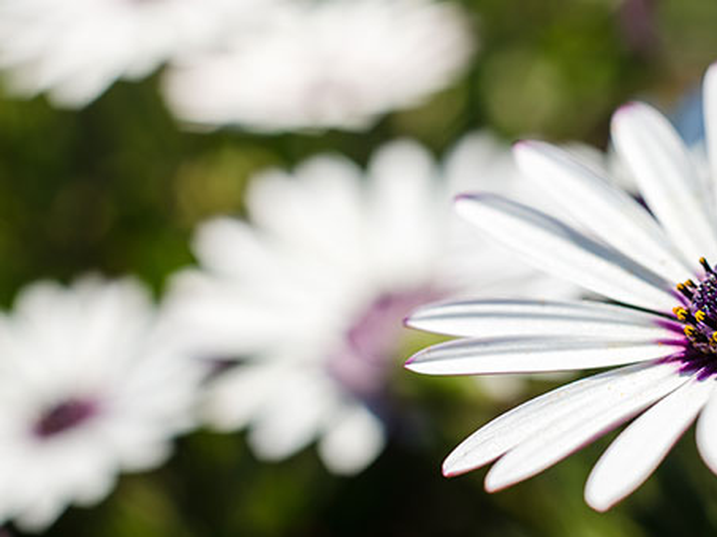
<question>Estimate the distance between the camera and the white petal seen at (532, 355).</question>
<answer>The camera is 16.1 cm from the white petal seen at (532, 355).</answer>
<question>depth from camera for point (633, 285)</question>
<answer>It's 17.7 cm away.</answer>
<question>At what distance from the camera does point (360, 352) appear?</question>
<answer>I'd estimate 26.2 cm.</answer>
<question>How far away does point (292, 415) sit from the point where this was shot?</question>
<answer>Point (292, 415) sits about 24.3 cm away.</answer>
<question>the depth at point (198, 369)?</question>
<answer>Looks like 26.4 cm.</answer>
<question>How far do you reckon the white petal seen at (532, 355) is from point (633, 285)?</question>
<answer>Somewhere around 2.0 cm.</answer>
